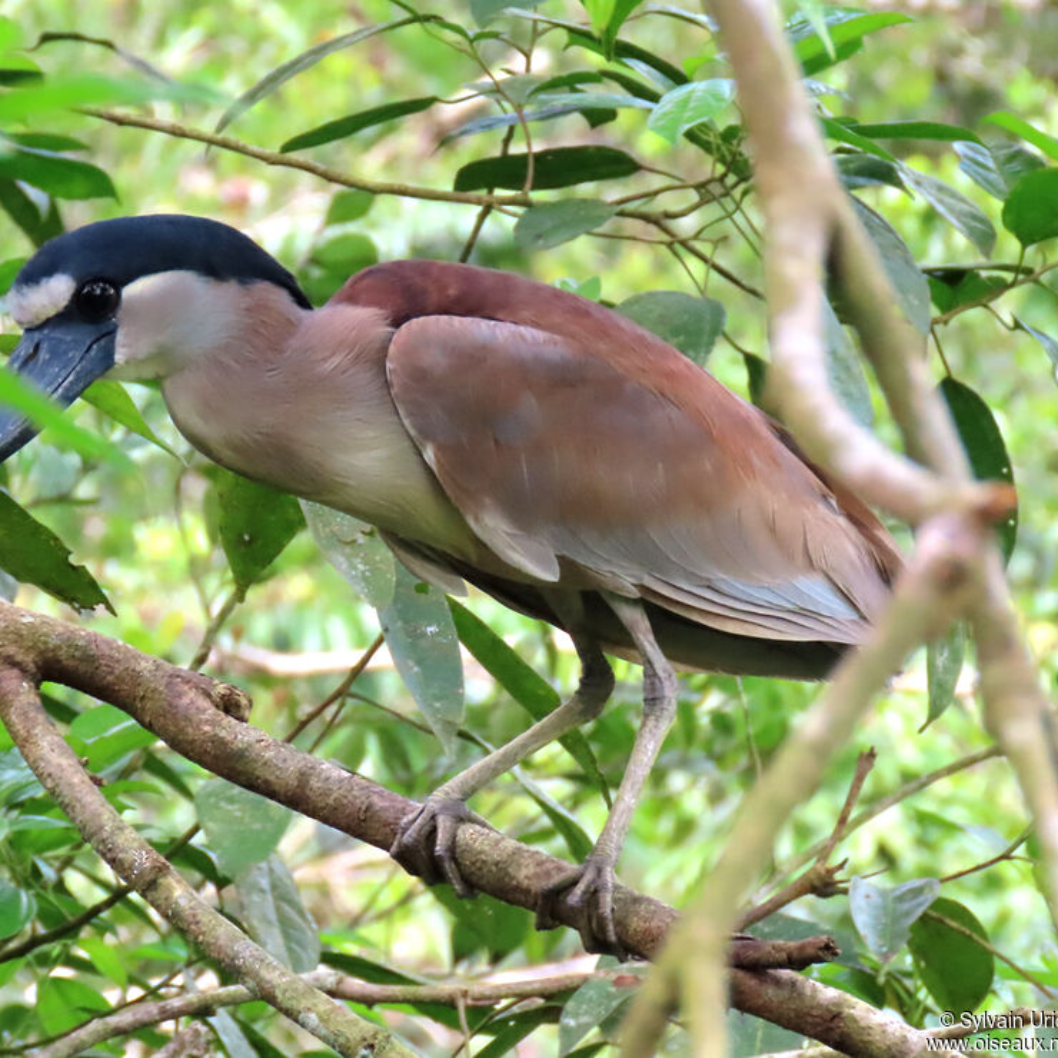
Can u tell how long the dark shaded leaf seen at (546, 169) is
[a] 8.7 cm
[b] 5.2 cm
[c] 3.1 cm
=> [a]
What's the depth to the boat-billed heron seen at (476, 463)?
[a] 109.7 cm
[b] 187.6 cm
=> [a]
